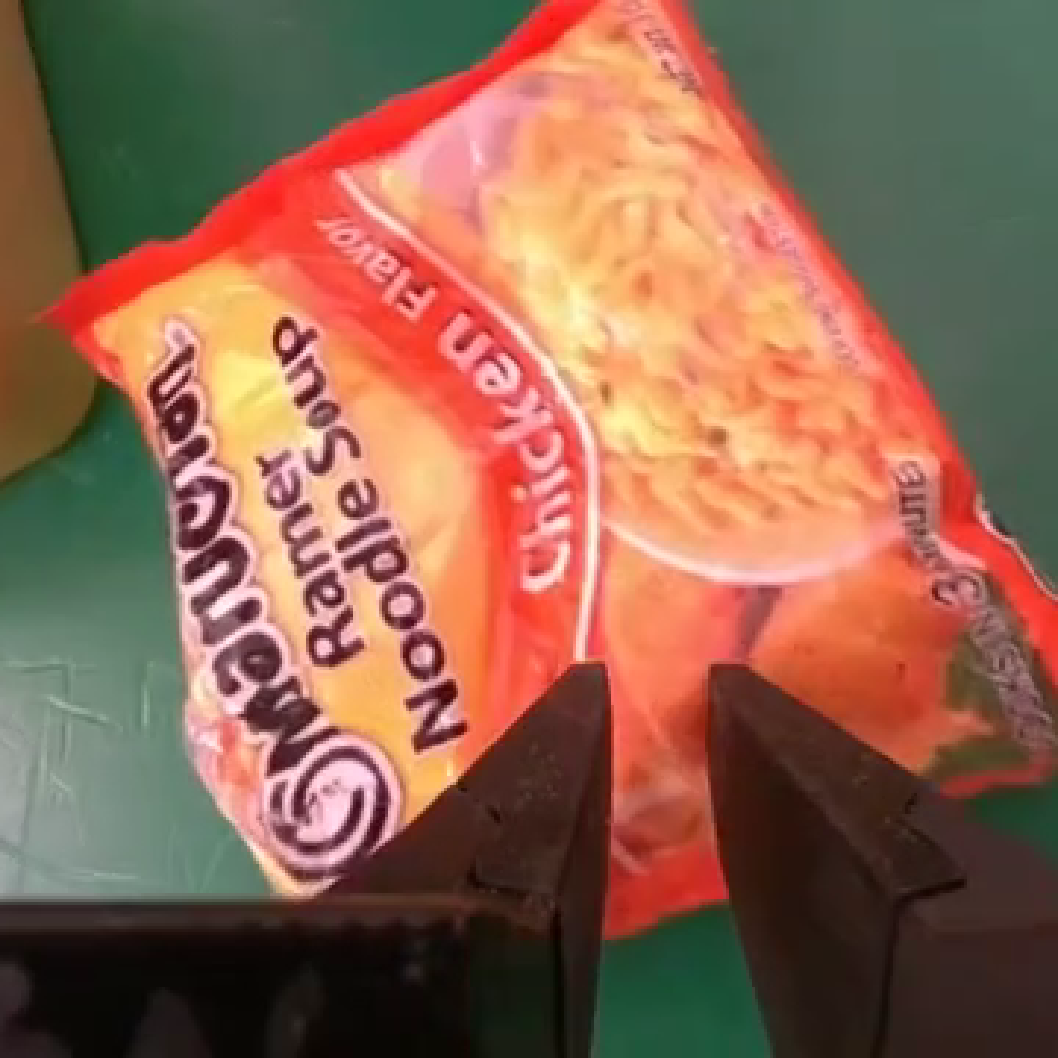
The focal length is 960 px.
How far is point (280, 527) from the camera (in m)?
0.14
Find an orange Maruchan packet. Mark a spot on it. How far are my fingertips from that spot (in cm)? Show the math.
Where the fingertips would meet: pixel (660, 704), depth ≈ 11.0 cm
Orange Maruchan packet: pixel (548, 430), depth ≈ 12.8 cm
Ahead = object depth - fingertip depth = 12.8 - 11.0 = 1.8 cm
Right of the fingertips ≈ -1.3 cm
Down from the fingertips ≈ -3.3 cm
Straight-line distance = √(ahead² + right² + down²) = √(1.8² + (-1.3)² + (-3.3)²) = 4.0 cm
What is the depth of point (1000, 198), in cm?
14.7
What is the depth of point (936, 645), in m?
0.11
